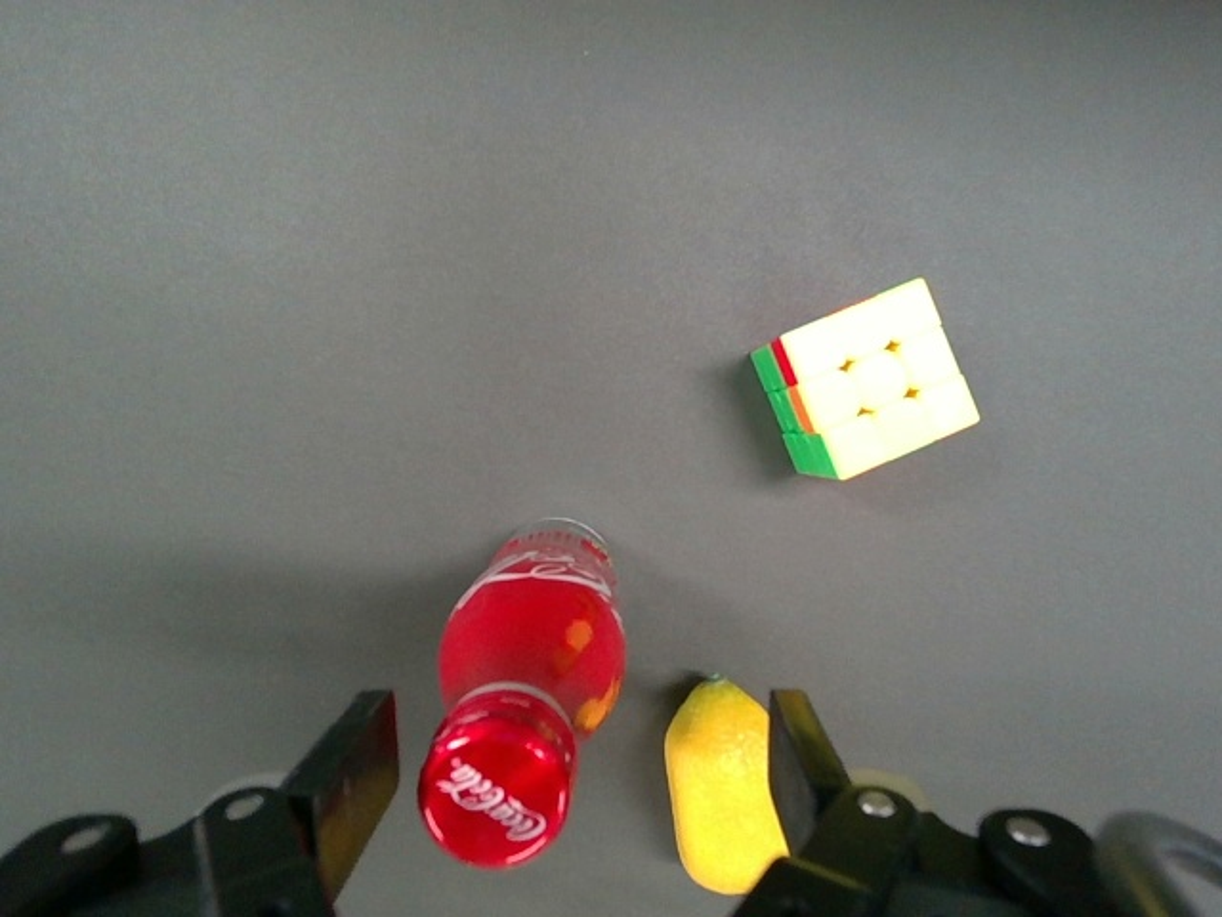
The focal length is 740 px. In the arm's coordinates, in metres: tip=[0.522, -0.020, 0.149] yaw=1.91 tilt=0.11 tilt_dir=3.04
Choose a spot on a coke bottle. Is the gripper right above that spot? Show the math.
Coke bottle: at (526, 696)
Going straight down, the gripper lands at: (573, 712)
Gap right in the picture ≈ -0.009 m
Gap up in the picture ≈ 0.008 m
Picture right, in the arm's axes = (cos(yaw), sin(yaw)) = (cos(1.91), sin(1.91)) = (-0.333, 0.943)
Picture up, in the arm's axes = (-sin(yaw), cos(yaw)) = (-0.943, -0.333)
Move = gap right * picture right + gap up * picture up = -0.009 * (-0.333, 0.943) + 0.008 * (-0.943, -0.333) = (-0.005, -0.011) m
New position = tip + move = (0.522, -0.020) + (-0.005, -0.011) = (0.517, -0.031) m
Distance to move = sqrt((-0.005)^2 + (-0.011)^2) = 0.012 m
Lined up (within 0.02 m)? 0.012 < 0.02, so yes
